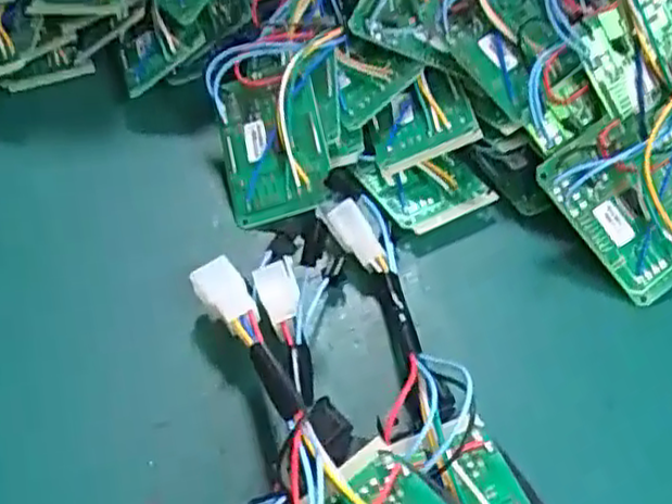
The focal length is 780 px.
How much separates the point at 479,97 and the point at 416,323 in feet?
0.388

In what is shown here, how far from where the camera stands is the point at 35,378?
479 mm

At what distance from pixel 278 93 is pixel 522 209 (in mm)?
127

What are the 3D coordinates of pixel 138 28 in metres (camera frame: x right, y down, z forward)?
(-0.105, -0.118, 0.417)

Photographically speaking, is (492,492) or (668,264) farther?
(668,264)

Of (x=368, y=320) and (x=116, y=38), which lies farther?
(x=116, y=38)

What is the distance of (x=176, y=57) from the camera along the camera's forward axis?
1.308 ft

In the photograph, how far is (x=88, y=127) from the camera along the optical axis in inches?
16.27

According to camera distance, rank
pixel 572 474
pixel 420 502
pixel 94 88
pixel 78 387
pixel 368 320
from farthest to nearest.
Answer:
pixel 78 387
pixel 94 88
pixel 368 320
pixel 572 474
pixel 420 502

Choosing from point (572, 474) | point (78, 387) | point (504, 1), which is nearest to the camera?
point (572, 474)

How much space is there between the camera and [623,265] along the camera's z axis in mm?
339

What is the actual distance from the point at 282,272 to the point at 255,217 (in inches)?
1.78

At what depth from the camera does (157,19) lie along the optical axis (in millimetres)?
405

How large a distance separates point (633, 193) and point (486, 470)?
0.144m

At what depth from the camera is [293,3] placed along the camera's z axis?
388 mm

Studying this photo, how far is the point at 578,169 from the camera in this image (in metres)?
0.342

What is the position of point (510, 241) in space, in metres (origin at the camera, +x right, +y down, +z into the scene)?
(0.081, -0.005, 0.361)

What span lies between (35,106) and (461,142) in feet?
0.732

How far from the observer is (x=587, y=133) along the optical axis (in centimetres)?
35.3

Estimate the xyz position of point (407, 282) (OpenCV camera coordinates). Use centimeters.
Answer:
(3.1, 1.3, 33.8)

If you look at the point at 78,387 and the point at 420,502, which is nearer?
the point at 420,502

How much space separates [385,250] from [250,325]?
0.072 meters

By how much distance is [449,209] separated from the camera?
0.360m
